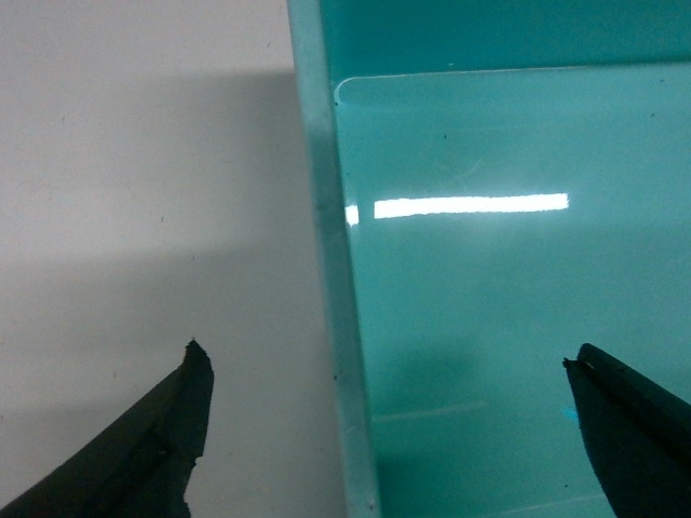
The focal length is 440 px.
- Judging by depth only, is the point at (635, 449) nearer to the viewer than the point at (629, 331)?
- yes
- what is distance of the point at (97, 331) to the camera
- about 6.1 in
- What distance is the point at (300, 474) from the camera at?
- about 6.2 in
